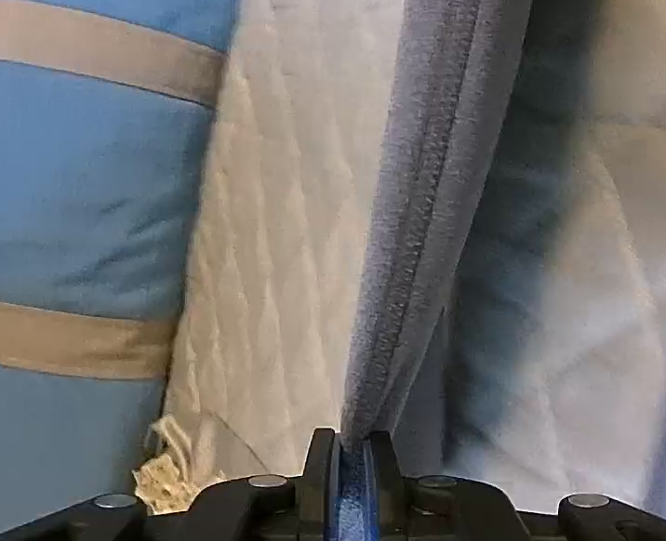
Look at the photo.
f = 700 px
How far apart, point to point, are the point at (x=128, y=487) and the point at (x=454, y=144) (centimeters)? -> 41.5 centimeters.
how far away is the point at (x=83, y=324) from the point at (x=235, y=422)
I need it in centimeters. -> 13.4 centimeters.
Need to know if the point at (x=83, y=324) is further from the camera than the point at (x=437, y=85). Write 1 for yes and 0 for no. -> 1
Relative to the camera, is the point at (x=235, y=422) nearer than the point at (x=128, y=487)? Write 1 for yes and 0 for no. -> 1
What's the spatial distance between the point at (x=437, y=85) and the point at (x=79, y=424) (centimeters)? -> 39.3 centimeters.
